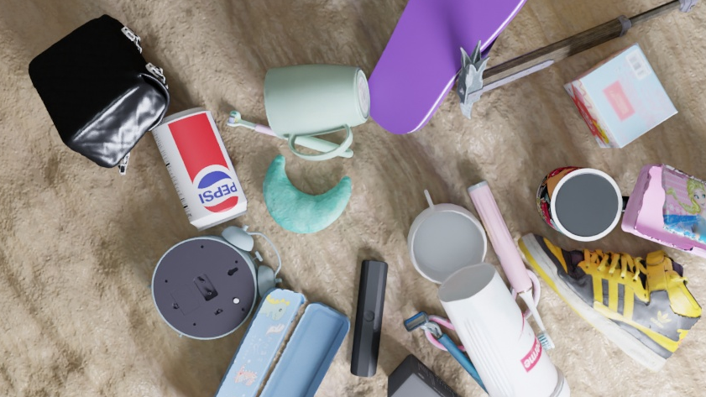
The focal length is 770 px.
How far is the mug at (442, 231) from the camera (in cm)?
92.1
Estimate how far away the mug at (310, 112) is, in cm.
87.7
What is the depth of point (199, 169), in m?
0.863
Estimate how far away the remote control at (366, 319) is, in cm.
95.5
